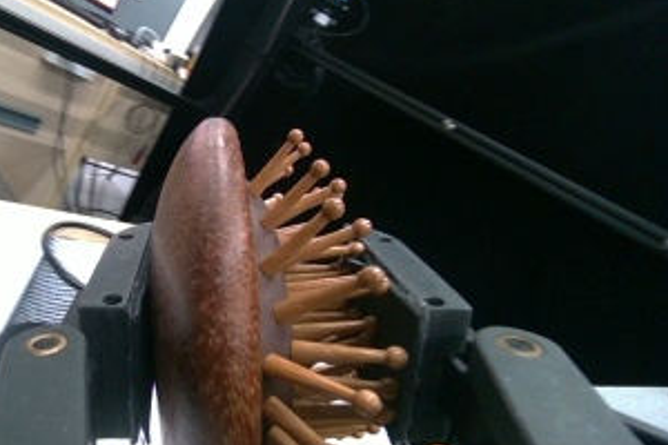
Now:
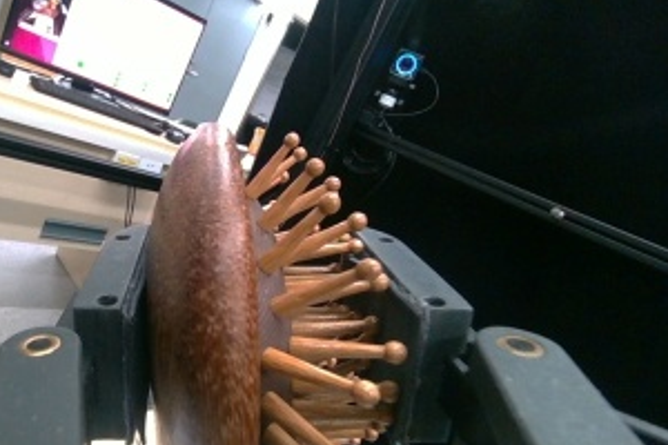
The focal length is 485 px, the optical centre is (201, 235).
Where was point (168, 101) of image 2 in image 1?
[113, 0]
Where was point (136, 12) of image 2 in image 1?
out of view
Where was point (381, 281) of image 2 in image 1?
on the gripper
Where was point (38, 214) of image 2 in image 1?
out of view
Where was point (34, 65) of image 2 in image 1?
out of view
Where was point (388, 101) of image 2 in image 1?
[322, 19]
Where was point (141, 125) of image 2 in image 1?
[84, 17]
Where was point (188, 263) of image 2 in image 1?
on the gripper
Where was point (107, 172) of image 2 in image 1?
[50, 42]
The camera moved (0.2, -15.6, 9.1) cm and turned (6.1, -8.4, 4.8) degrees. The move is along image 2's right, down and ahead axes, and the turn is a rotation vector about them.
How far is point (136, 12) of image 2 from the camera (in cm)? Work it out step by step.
Same point in image 1: out of view, so can't triangulate
Estimated depth ≈ 158.3 cm
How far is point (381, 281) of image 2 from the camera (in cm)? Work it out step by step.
Same point in image 1: it moves with the camera, so can't triangulate
Estimated depth ≈ 8.6 cm
